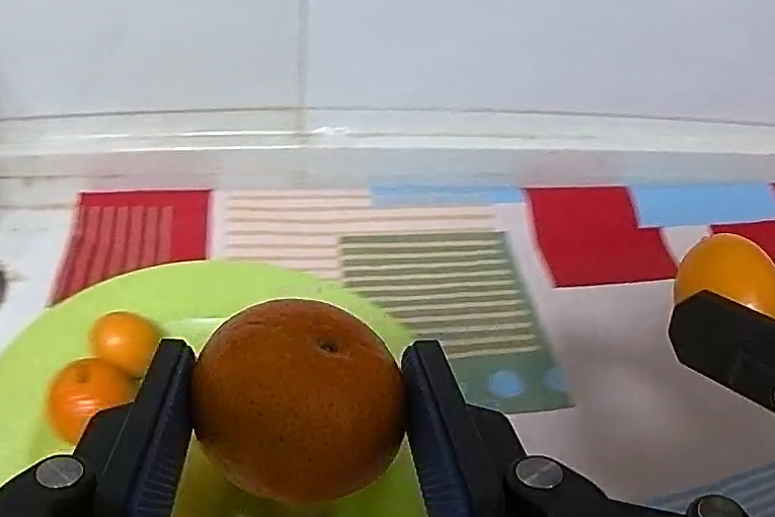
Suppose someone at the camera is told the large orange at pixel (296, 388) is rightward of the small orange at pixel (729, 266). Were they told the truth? no
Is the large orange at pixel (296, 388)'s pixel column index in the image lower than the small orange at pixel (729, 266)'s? yes
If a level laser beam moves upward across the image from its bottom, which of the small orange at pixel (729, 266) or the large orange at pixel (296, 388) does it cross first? the large orange
